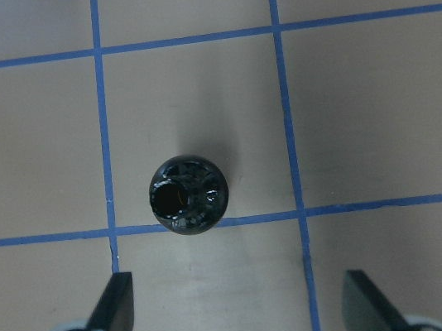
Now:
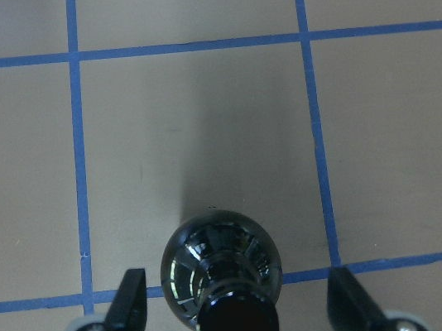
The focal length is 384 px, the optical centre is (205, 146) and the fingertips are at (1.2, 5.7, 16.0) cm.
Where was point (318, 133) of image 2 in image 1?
[286, 106]
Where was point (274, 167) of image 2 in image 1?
[251, 133]
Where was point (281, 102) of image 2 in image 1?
[257, 82]
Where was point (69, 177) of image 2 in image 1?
[96, 143]
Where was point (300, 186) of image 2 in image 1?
[272, 148]
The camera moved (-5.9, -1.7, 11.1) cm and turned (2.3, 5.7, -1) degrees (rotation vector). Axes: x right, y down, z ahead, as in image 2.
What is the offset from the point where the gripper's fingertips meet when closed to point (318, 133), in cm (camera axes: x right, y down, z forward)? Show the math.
Same point in image 1: (286, 106)
Lens distortion: small
Without the rotation = (286, 106) rotated by (-2.3, -5.7, 1) degrees = (247, 123)
Shift in x = 247 - 318 = -71 px
Pixels from centre = 247 - 205 = 42 px
Depth = (focal length × move right - pixels from centre × move ahead) / shift = (384 × (-5.9) - 42 × 11.1) / (-71) = (-2265.6 - 466.2) / (-71) = -2731.8 / (-71) = 38.5 cm
Right of the camera = (x - centre x) × depth / focal length = (318 - 205) × 38.5 / 384 = 11.3 cm
Down from the camera = (y - centre y) × depth / focal length = (133 - 146) × 38.5 / 384 = -1.3 cm
From the fingertips = (right, down, depth) - fingertips = (11.3, -1.3, 38.5) - (1.2, 5.7, 16.0) = (10.1, -7.0, 22.5) cm
Between the fingers? no
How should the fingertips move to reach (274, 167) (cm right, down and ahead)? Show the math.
Same point in image 1: (251, 133)
Lens distortion: small
Without the rotation = (251, 133) rotated by (-2.3, -5.7, 1) degrees = (213, 149)
Shift in x = 213 - 274 = -61 px
Pixels from centre = 213 - 205 = 8 px
Depth = (focal length × move right - pixels from centre × move ahead) / shift = (384 × (-5.9) - 8 × 11.1) / (-61) = (-2265.6 - 88.8) / (-61) = -2354.4 / (-61) = 38.6 cm
Right of the camera = (x - centre x) × depth / focal length = (274 - 205) × 38.6 / 384 = 6.9 cm
Down from the camera = (y - centre y) × depth / focal length = (167 - 146) × 38.6 / 384 = 2.1 cm
From the fingertips = (right, down, depth) - fingertips = (6.9, 2.1, 38.6) - (1.2, 5.7, 16.0) = (5.7, -3.6, 22.6) cm
Between the fingers? no
